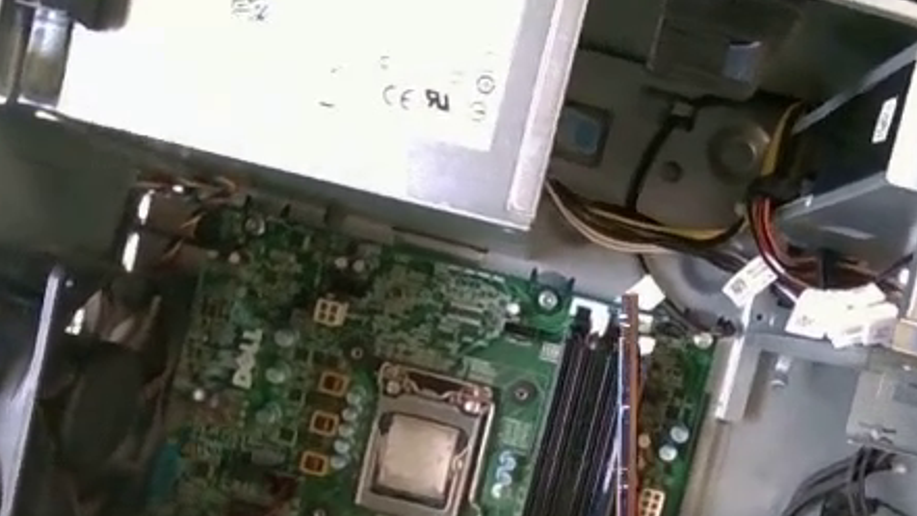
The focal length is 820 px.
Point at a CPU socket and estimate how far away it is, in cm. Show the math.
Pixel: (431, 421)
Edge pixels: (371, 436), (481, 460)
Size in the image = √((481 - 371)² + (460 - 436)²) = 113 px
Physical size ≈ 5.0 cm
Distance from the camera = focal length · physical size / size in the image = 820 · 5.0 / 113 = 36.3 cm
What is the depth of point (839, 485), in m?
0.384
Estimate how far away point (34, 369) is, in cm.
22.1
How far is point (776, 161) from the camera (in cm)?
33.7
